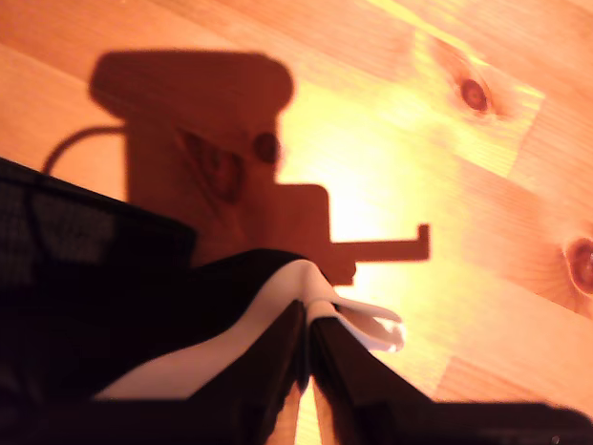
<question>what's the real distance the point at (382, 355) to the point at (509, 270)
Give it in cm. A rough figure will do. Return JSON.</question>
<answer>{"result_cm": 8}</answer>
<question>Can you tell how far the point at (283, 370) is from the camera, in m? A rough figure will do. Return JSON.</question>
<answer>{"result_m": 0.09}</answer>
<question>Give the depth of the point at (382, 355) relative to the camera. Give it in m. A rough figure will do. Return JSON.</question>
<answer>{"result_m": 0.23}</answer>
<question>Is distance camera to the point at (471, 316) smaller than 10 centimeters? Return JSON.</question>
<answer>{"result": false}</answer>
